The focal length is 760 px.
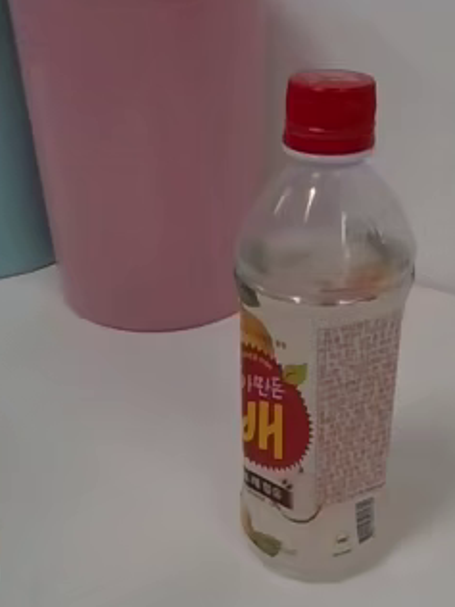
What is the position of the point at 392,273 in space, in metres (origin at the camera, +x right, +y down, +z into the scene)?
(0.058, -0.010, 0.262)

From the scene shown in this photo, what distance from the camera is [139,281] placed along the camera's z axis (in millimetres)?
498

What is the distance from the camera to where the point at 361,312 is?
0.261 metres

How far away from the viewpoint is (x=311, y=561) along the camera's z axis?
0.319 meters

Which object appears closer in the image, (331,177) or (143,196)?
(331,177)

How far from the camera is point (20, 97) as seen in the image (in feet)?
1.766

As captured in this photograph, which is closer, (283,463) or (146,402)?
(283,463)

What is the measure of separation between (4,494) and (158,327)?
0.547 ft

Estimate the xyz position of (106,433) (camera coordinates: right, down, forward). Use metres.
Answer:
(-0.067, 0.072, 0.423)

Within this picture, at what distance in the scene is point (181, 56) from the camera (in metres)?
0.433

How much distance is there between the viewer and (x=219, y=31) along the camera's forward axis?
43.9 centimetres

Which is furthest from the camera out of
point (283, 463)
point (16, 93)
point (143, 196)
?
point (16, 93)

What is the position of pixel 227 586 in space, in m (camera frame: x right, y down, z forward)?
(0.000, 0.124, 0.328)

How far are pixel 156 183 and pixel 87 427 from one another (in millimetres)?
152

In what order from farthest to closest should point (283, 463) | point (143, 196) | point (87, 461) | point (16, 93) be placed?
1. point (16, 93)
2. point (143, 196)
3. point (87, 461)
4. point (283, 463)

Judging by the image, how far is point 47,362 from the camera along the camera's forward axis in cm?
48.8

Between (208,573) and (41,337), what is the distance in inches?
9.26

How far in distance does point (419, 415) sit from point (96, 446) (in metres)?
0.181

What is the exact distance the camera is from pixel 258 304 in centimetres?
27.0

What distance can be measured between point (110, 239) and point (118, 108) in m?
0.085

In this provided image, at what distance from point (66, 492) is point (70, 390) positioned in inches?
3.47

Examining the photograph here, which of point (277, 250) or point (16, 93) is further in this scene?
point (16, 93)

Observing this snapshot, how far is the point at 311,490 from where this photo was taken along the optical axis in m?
0.300
